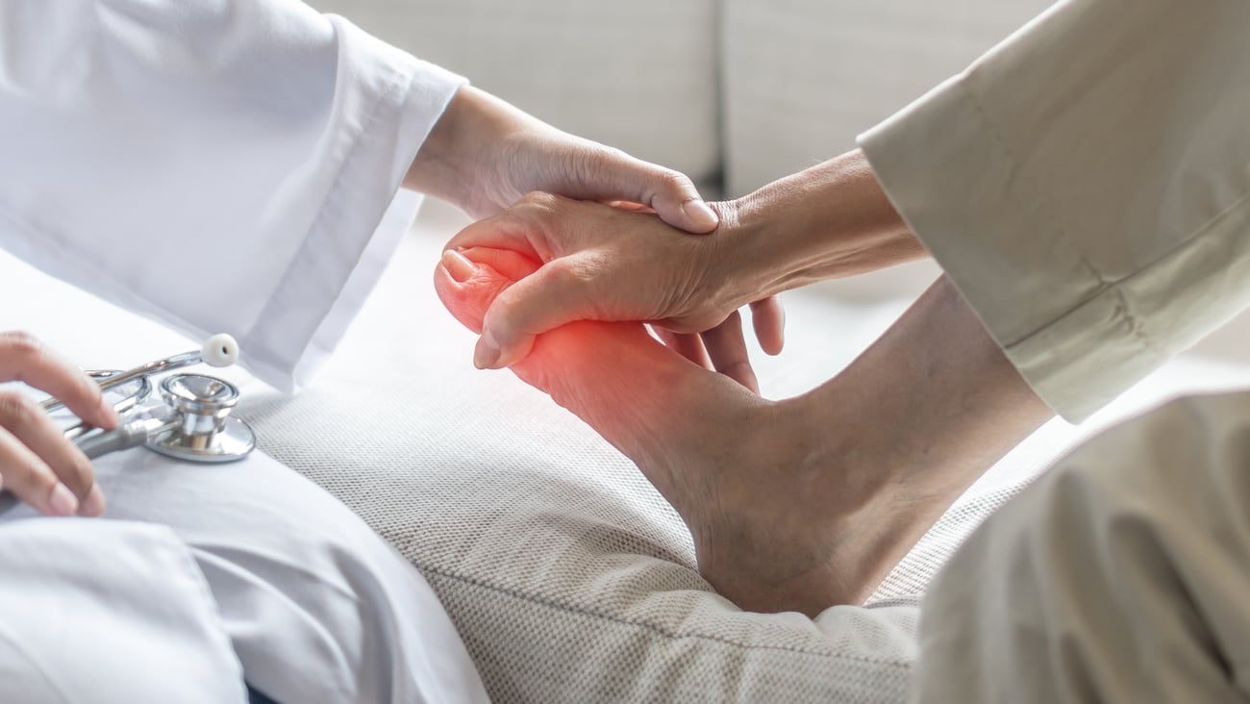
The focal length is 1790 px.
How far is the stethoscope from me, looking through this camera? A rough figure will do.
77 cm
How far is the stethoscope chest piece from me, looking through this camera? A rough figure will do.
77 cm
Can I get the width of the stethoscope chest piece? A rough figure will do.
5 cm
